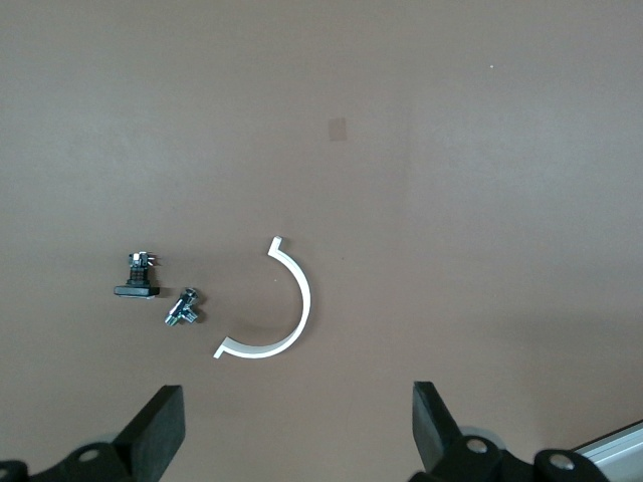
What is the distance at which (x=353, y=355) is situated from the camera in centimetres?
56.1

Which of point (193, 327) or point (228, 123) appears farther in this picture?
point (193, 327)

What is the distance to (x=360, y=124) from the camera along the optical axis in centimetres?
52.2

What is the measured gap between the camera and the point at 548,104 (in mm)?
505

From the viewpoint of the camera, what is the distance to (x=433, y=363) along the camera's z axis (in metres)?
0.556

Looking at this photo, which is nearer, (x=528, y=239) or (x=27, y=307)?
(x=528, y=239)

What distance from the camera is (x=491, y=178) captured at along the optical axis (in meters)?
0.521

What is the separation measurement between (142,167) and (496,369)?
1.899 feet

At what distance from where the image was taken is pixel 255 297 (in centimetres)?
56.0

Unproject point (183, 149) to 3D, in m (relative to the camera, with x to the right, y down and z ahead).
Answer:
(-0.197, -0.134, 0.541)

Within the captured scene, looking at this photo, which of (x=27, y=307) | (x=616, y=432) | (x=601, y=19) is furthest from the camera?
(x=27, y=307)

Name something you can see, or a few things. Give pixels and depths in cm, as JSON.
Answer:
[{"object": "clip", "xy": [305, 302], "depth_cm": 54.7}]

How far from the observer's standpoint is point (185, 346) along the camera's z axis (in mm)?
575

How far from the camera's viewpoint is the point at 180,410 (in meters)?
0.148

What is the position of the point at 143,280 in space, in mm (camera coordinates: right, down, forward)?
(-260, 51, 555)

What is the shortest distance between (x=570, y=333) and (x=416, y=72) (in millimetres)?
416

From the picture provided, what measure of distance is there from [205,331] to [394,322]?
0.902 feet

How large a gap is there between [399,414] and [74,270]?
1.715ft
